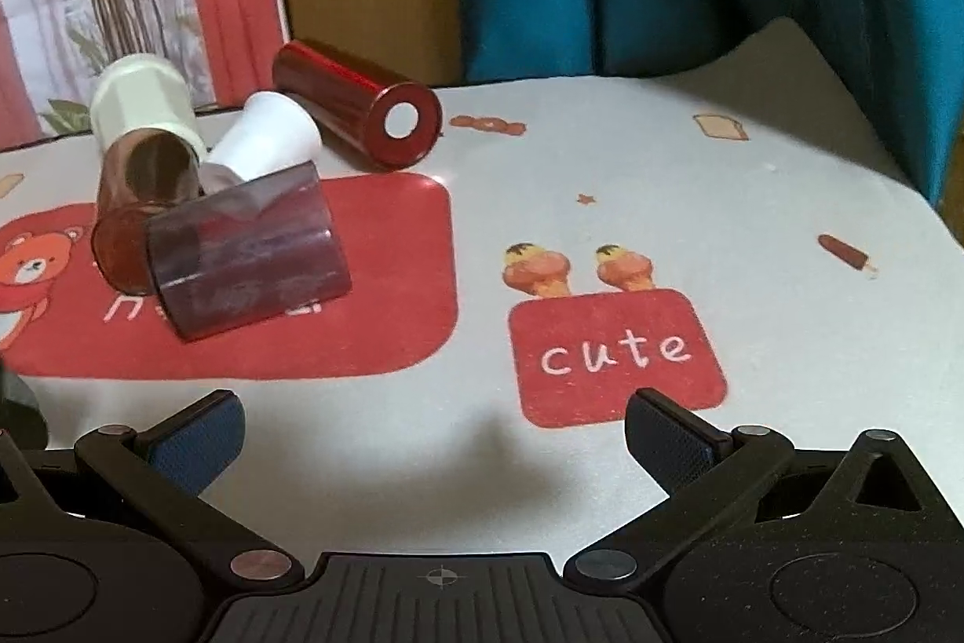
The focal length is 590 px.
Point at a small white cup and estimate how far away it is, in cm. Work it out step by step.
Position in the image: (266, 143)
Endpoints: (211, 150), (312, 118)
Span in pixels = √((312 − 211)² + (150 − 118)²) = 106 px
Actual span ≈ 6.9 cm
Depth = focal length × actual span ÷ span in pixels = 590 × 6.9 ÷ 106 = 38.4 cm
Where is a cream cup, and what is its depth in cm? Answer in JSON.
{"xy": [141, 94], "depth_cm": 38.0}
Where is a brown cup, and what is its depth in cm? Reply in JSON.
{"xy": [141, 209], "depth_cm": 29.1}
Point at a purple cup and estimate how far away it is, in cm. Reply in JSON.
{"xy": [250, 247], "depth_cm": 26.7}
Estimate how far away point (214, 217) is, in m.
0.27
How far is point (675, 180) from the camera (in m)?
0.37
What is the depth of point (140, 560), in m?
0.05
